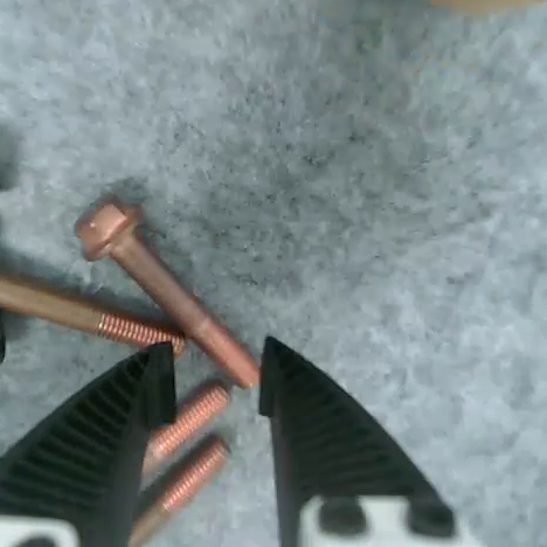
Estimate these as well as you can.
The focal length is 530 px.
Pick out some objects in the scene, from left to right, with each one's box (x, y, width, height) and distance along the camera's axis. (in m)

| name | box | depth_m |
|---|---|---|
| copper bolt | [76, 198, 183, 189] | 0.139 |
| copper bolt | [129, 436, 100, 111] | 0.172 |
| copper bolt | [143, 382, 87, 93] | 0.165 |

